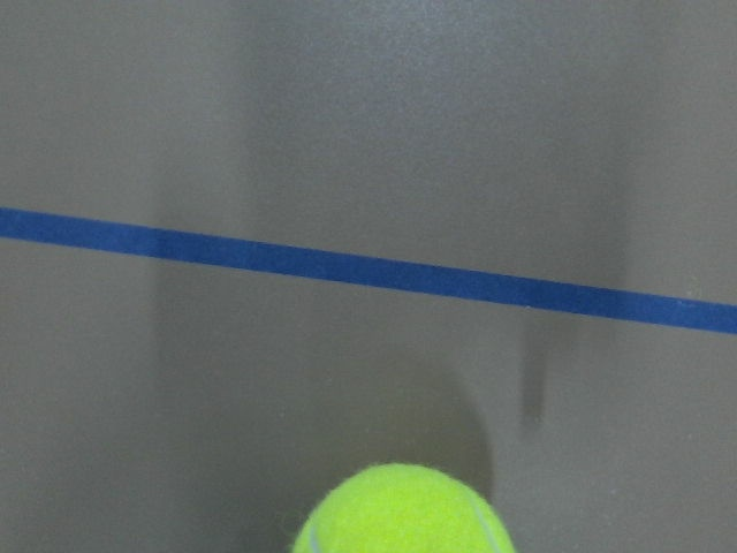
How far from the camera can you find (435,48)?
0.176 m

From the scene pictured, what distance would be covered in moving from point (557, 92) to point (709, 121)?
54mm

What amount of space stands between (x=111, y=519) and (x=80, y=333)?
0.220ft

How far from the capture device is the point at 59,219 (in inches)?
6.95

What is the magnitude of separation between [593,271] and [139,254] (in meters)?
0.155

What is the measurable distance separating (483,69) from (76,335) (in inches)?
6.46

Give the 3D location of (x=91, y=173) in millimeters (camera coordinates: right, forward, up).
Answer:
(-92, 176, 34)

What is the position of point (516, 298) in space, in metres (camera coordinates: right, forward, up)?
(0.051, 0.184, -0.008)

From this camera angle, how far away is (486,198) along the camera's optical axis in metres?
0.181

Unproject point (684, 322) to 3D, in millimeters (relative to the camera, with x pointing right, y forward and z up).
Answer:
(111, 187, -17)

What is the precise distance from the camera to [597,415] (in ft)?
0.622

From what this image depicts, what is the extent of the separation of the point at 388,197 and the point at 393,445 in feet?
0.285

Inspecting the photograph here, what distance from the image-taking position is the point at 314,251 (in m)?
0.180

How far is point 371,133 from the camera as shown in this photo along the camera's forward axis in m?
0.178

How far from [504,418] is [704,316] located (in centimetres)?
7.9

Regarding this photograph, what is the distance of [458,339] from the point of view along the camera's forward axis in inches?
7.29

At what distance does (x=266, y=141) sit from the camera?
0.177 metres

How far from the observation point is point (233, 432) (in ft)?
0.609
